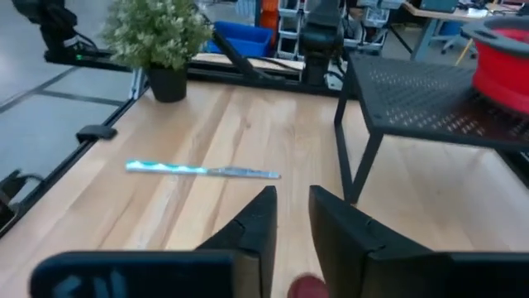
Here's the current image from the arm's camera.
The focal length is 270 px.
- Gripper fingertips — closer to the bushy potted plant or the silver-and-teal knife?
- The silver-and-teal knife.
